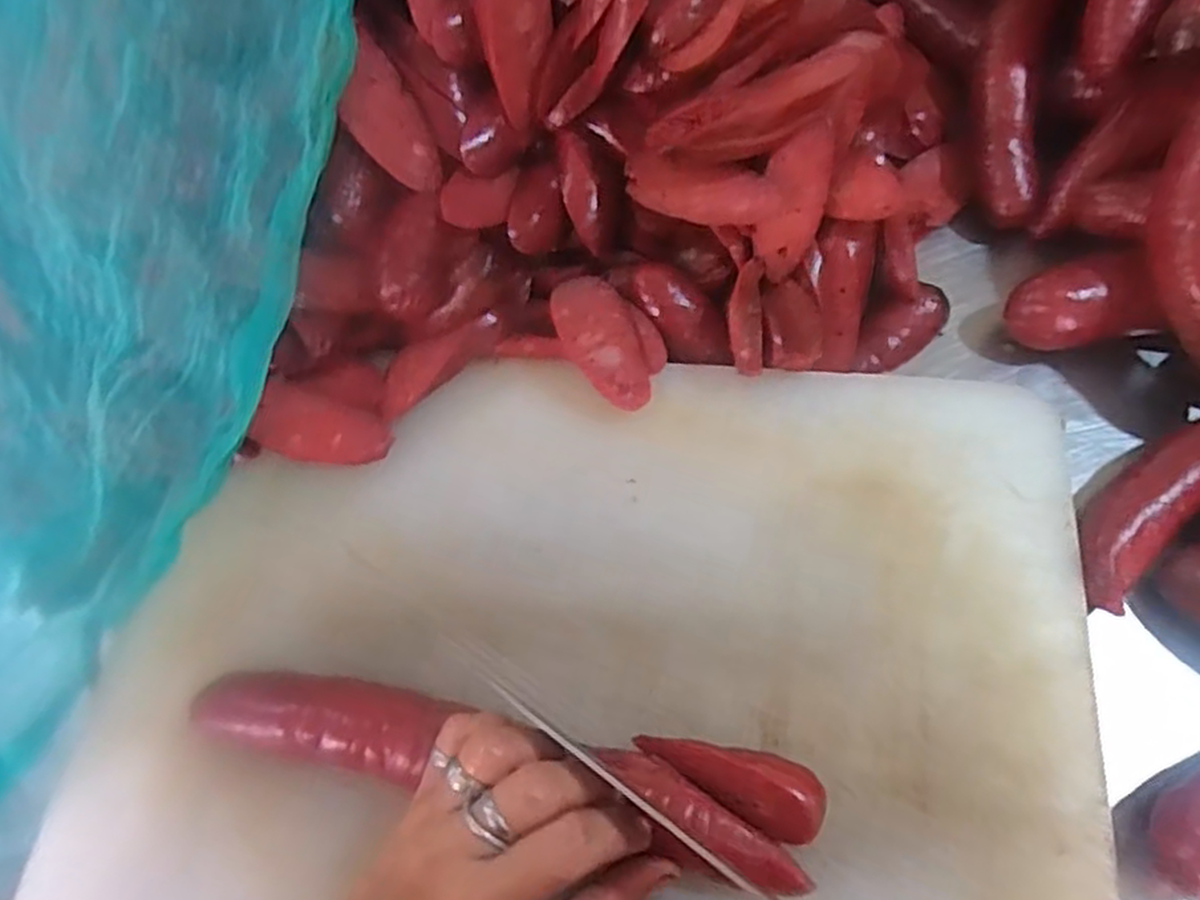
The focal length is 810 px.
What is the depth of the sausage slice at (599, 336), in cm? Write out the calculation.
Opposite edges: (579, 277), (622, 410)
Actual span ≈ 7.0 cm
Span in pixels = √((622 - 579)² + (410 - 277)²) = 140 px
Depth = focal length · actual span / span in pixels = 810 · 7.0 / 140 = 40.5 cm
